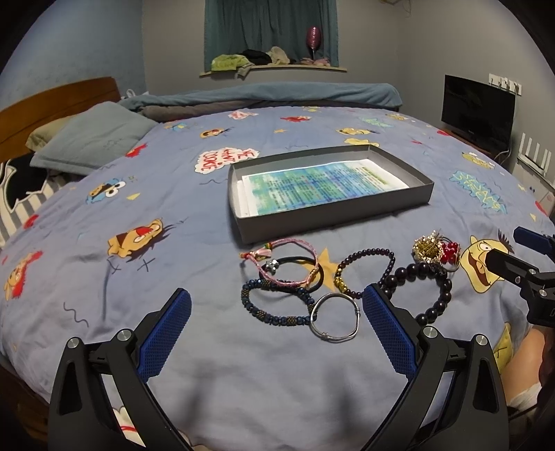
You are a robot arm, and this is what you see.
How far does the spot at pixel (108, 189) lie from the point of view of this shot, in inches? 15.6 inches from the camera.
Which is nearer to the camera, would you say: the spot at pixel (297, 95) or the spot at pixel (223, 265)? That would be the spot at pixel (223, 265).
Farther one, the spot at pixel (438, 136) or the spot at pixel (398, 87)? I think the spot at pixel (398, 87).
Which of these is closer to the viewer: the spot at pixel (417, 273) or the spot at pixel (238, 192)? the spot at pixel (417, 273)
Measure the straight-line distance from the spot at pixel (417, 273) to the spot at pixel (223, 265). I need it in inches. The distance is about 8.1 inches.
